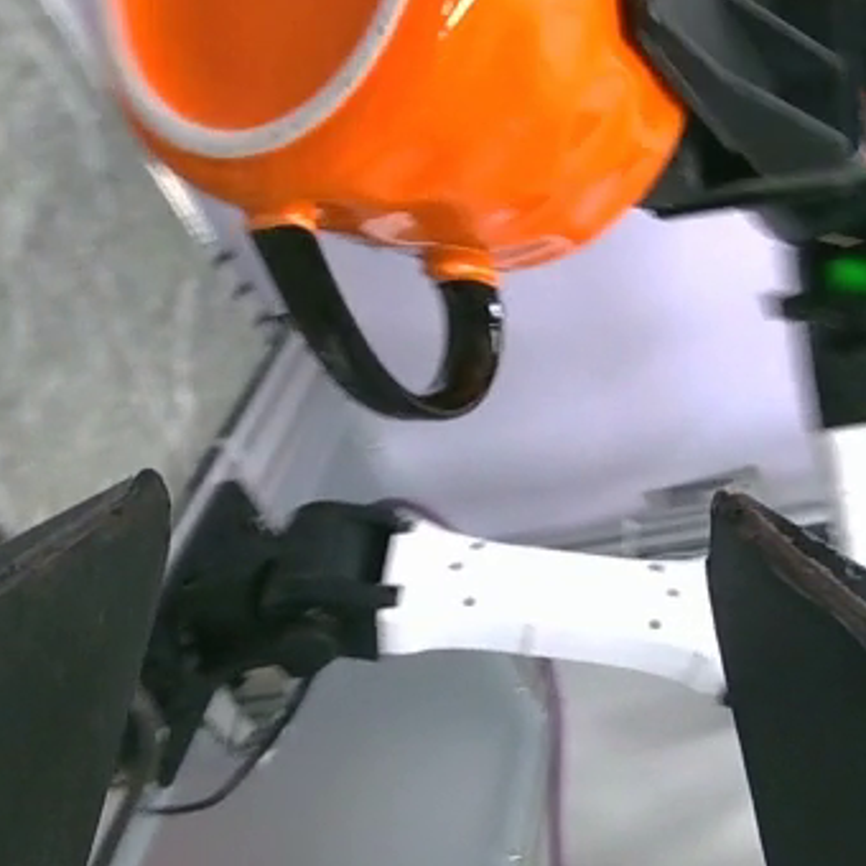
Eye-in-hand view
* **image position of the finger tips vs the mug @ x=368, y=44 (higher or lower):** lower
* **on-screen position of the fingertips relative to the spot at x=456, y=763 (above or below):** above
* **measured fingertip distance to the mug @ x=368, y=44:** 0.07 meters
